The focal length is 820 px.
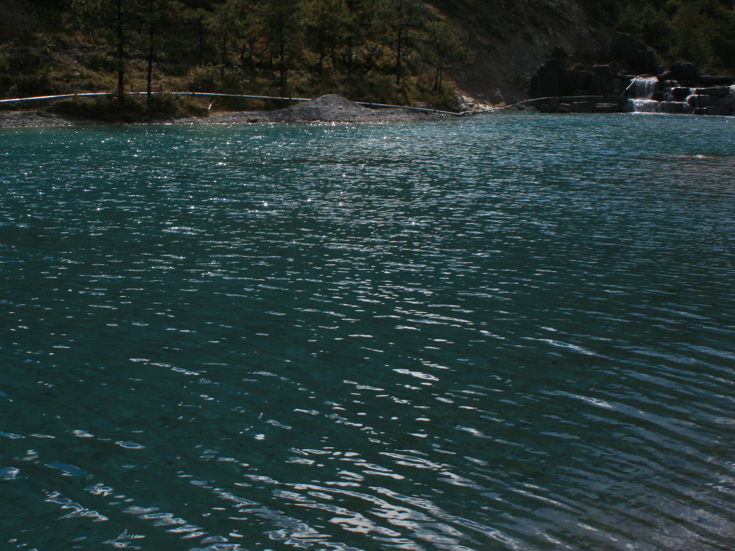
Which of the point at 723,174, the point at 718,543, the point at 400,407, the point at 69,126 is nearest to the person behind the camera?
the point at 718,543

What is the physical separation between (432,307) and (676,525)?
822 cm

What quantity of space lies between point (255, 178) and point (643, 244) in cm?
1780

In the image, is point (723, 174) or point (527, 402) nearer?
point (527, 402)

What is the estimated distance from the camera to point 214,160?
43.1 meters

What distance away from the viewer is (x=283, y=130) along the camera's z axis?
66166 mm

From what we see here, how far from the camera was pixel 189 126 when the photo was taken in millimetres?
67104

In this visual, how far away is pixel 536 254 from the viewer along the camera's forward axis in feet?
72.3

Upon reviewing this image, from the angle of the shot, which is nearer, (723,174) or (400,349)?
(400,349)

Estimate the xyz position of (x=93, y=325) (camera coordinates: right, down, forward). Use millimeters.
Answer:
(-4972, 909, 14470)

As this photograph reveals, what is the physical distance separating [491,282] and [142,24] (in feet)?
213

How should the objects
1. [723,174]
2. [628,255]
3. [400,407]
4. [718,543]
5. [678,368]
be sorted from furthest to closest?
1. [723,174]
2. [628,255]
3. [678,368]
4. [400,407]
5. [718,543]

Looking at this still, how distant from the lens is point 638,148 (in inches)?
2222

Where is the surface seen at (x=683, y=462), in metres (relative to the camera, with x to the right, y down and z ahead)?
(3.62, 2.17, 10.37)

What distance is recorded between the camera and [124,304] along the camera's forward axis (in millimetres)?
15922

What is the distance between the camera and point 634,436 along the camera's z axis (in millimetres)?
11061

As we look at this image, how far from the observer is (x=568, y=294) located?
18.2 m

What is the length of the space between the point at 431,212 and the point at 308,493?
2001 cm

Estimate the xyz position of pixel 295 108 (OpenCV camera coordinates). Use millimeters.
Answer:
(-6683, -15308, 74943)

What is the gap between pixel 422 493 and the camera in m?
9.18

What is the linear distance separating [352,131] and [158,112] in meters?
17.9

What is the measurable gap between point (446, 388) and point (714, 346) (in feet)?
17.7

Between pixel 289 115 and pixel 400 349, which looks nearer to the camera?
pixel 400 349
